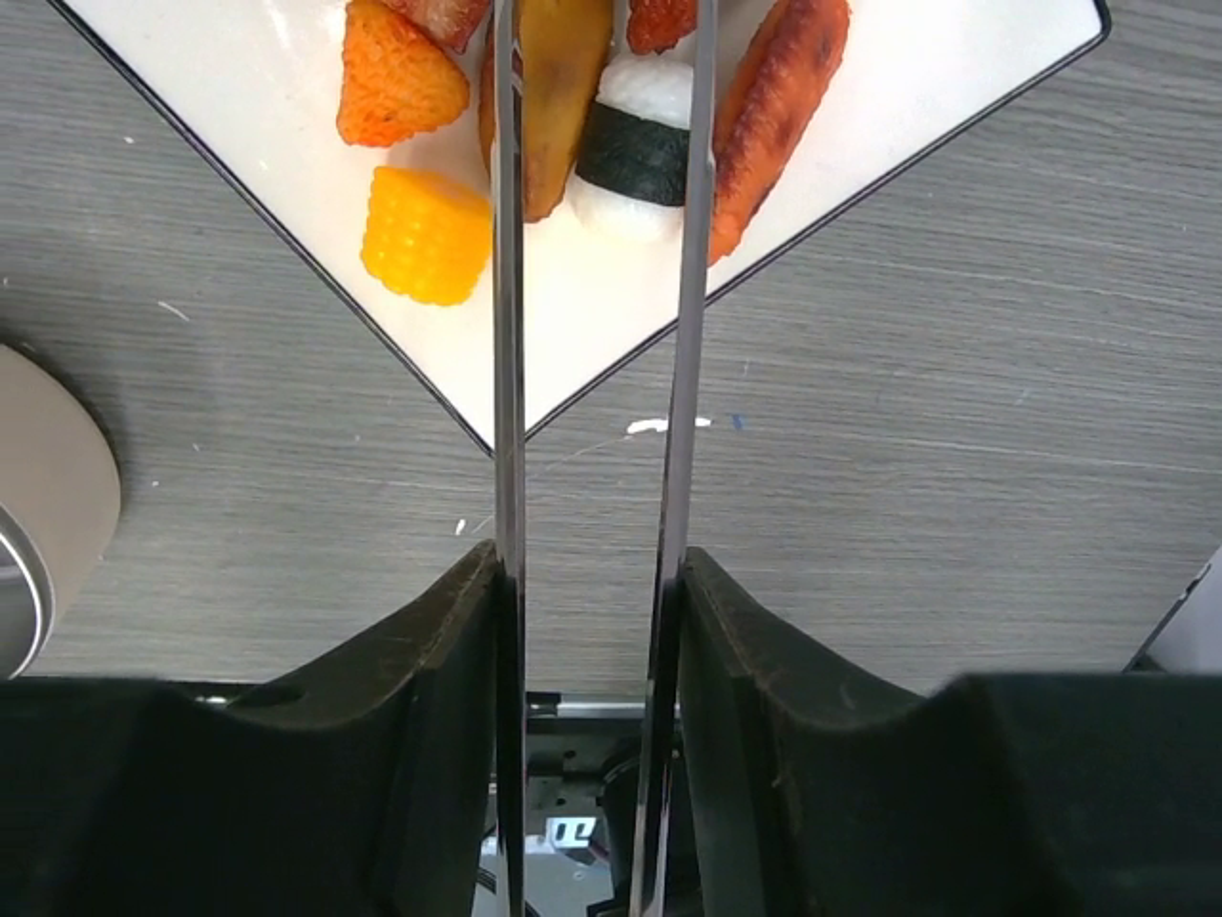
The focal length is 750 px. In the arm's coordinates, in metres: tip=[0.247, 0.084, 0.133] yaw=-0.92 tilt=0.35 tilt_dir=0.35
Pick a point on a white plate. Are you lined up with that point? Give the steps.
White plate: at (239, 71)
Spot straight below the gripper: (559, 354)
Gap right in the image ≈ -0.079 m
Gap up in the image ≈ 0.081 m
Image right, in the arm's axes = (cos(yaw), sin(yaw)) = (cos(-0.92), sin(-0.92)) = (0.606, -0.796)
Image up, in the arm's axes = (-sin(yaw), cos(yaw)) = (0.796, 0.606)
Move = gap right × image right + gap up × image up = -0.079 × (0.606, -0.796) + 0.081 × (0.796, 0.606) = (0.017, 0.112) m
New position = tip + move = (0.247, 0.084) + (0.017, 0.112) = (0.264, 0.196) m
Distance to move = √(0.017² + 0.112²) = 0.113 m
Lined up (within 0.02 m)? 0.113 ≥ 0.02, so no
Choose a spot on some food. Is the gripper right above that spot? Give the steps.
Food: at (426, 247)
Spot straight below the gripper: (559, 354)
Gap right in the image ≈ -0.034 m
Gap up in the image ≈ 0.041 m
Image right, in the arm's axes = (cos(yaw), sin(yaw)) = (cos(-0.92), sin(-0.92)) = (0.606, -0.796)
Image up, in the arm's axes = (-sin(yaw), cos(yaw)) = (0.796, 0.606)
Move = gap right × image right + gap up × image up = -0.034 × (0.606, -0.796) + 0.041 × (0.796, 0.606) = (0.012, 0.052) m
New position = tip + move = (0.247, 0.084) + (0.012, 0.052) = (0.259, 0.136) m
Distance to move = √(0.012² + 0.052²) = 0.053 m
Lined up (within 0.02 m)? 0.053 ≥ 0.02, so no
